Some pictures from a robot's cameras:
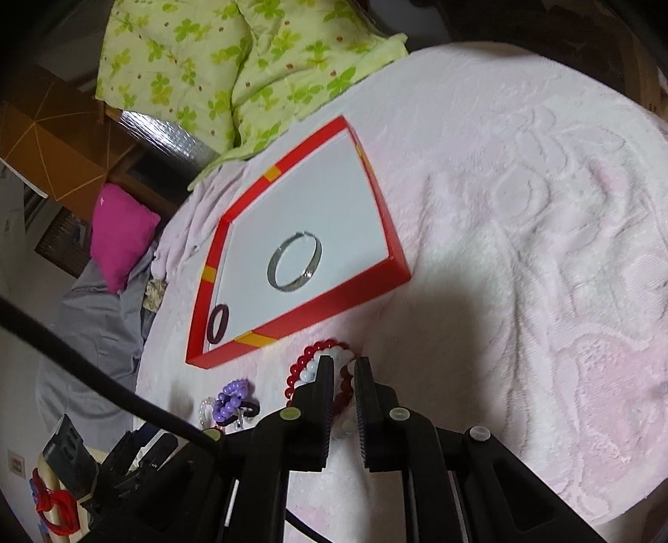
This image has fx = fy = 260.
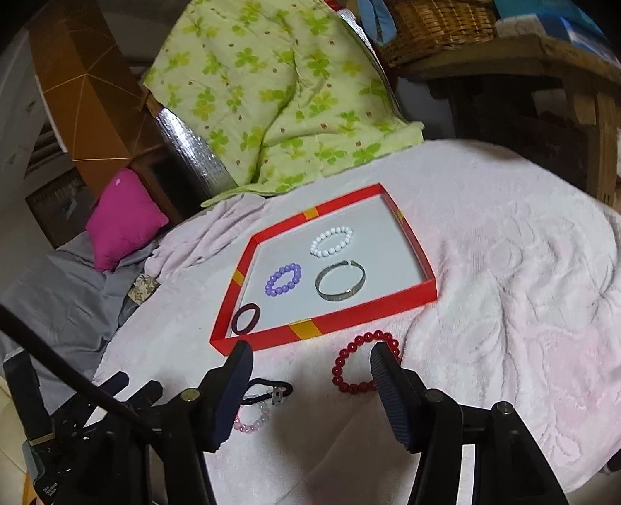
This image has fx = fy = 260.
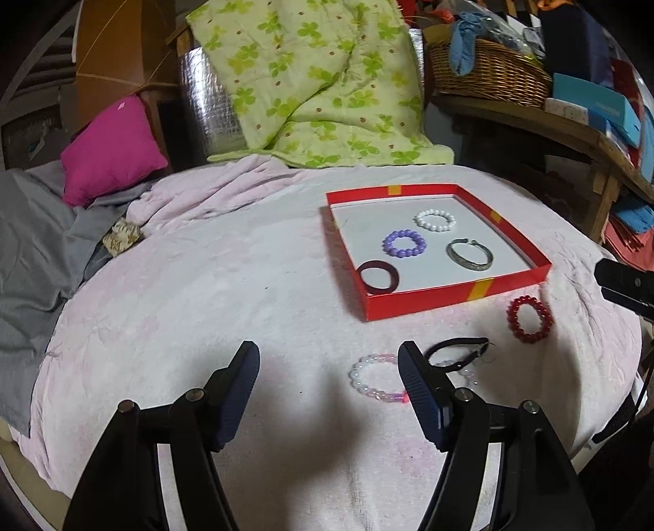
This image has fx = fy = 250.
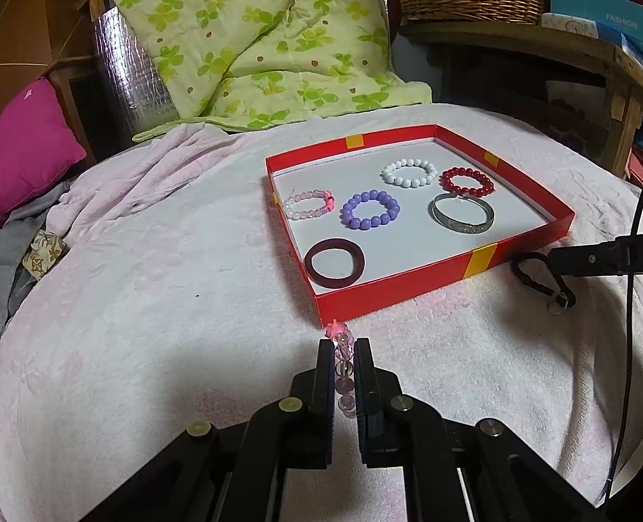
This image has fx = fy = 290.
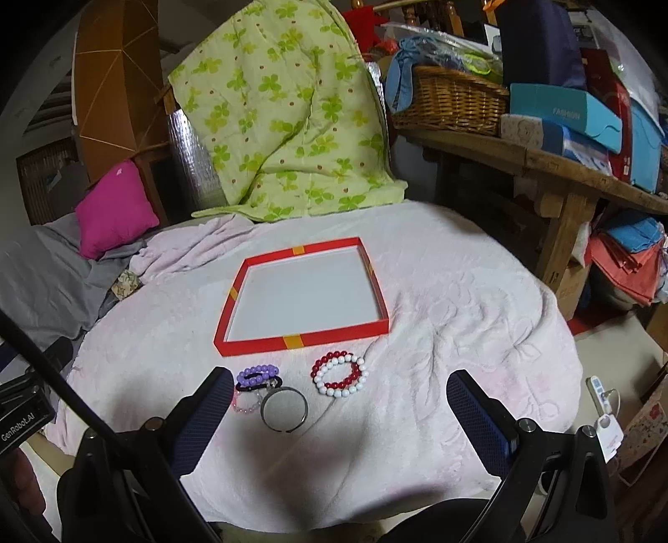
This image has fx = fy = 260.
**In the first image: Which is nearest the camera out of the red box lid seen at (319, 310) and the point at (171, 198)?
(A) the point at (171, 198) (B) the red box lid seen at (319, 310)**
B

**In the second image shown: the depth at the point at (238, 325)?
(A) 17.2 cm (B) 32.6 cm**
B

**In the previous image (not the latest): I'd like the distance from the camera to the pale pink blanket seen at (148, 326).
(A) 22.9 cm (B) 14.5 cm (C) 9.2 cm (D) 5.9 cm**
A

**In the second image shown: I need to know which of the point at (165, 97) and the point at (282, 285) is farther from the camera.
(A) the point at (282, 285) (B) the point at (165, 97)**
B

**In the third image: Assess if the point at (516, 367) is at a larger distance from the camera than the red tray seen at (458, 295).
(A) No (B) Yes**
A

